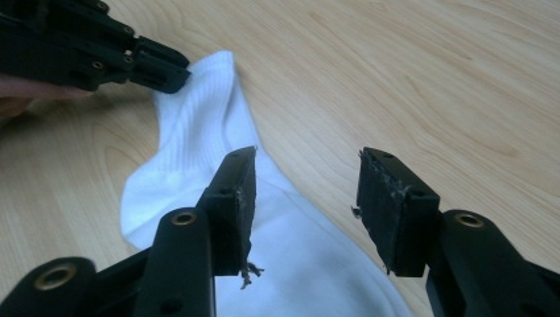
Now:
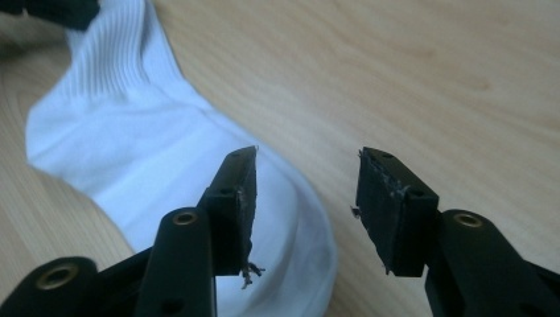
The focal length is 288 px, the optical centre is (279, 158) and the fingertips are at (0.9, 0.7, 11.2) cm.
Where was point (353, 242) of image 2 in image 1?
out of view
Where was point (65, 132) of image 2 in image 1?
[158, 207]
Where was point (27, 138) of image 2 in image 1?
[122, 210]
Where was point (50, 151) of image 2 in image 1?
[145, 227]
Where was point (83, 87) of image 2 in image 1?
[179, 162]
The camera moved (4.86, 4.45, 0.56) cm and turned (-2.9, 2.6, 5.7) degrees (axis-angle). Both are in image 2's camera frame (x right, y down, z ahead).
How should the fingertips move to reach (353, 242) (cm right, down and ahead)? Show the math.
Same point in image 1: out of view, so can't triangulate
Estimated depth: about 15.5 cm
Right of the camera = (x - centre x) * depth / focal length = (353 - 279) * 15.5 / 288 = 4.0 cm
Down from the camera = (y - centre y) * depth / focal length = (242 - 158) * 15.5 / 288 = 4.5 cm
From the fingertips = (right, down, depth) - fingertips = (4.0, 4.5, 15.5) - (0.9, 0.7, 11.2) = (3.1, 3.8, 4.3) cm
Would closing now pinch that exact spot? no
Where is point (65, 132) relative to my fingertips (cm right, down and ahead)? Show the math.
Same point in image 1: (158, 207)
Lens distortion: small
Without the rotation = (158, 207) rotated by (2.9, -2.6, -5.7) degrees = (148, 205)
Shift in x = 148 - 65 = 83 px
Pixels from centre = 148 - 279 = -131 px
Depth = (focal length * move right - pixels from centre * move ahead) / shift = (288 * 4.86 - (-131) * 0.56) / 83 = (1399.68 - (-73.36)) / 83 = 1473.04 / 83 = 17.7 cm
Right of the camera = (x - centre x) * depth / focal length = (65 - 279) * 17.7 / 288 = -13.2 cm
Down from the camera = (y - centre y) * depth / focal length = (132 - 158) * 17.7 / 288 = -1.6 cm
From the fingertips = (right, down, depth) - fingertips = (-13.2, -1.6, 17.7) - (0.9, 0.7, 11.2) = (-14.1, -2.3, 6.5) cm
Would closing now pinch that exact spot? no
